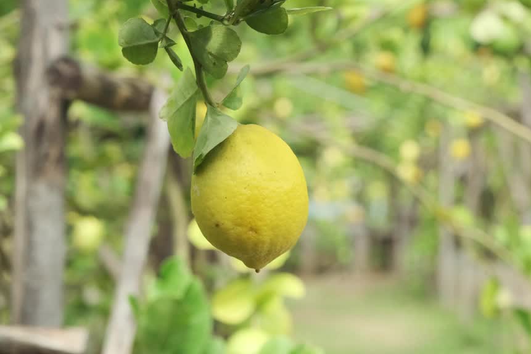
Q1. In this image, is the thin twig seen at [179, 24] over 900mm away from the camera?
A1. no

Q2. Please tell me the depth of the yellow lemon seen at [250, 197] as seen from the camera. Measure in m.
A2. about 0.636m

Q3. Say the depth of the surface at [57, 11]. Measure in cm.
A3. about 127.2cm

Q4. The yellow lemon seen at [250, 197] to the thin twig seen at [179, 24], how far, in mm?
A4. about 110mm

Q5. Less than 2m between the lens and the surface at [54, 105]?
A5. yes

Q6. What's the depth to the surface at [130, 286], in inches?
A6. about 46.9in

